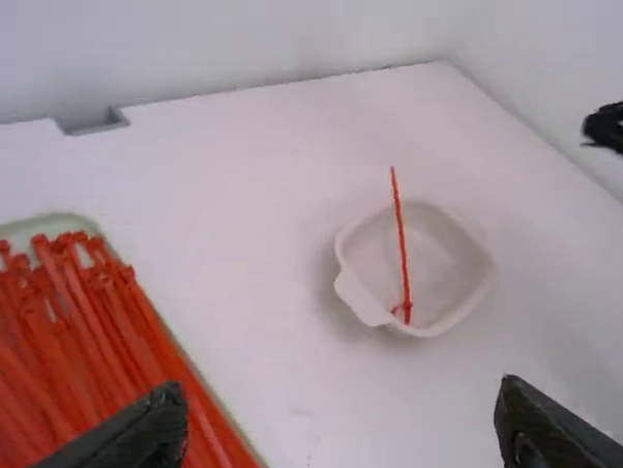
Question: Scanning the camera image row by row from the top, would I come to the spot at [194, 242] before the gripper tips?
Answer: Yes.

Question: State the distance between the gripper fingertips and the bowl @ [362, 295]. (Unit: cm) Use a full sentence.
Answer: The bowl @ [362, 295] lies roughly 26.7 cm from the fingertips.

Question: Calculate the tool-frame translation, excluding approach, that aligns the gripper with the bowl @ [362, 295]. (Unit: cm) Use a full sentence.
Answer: The alignment correction needed for the bowl @ [362, 295] in the tool frame is 2.0 cm to the right and 12.1 cm down.

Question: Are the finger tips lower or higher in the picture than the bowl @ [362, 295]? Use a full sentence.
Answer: The finger tips are lower in the picture.

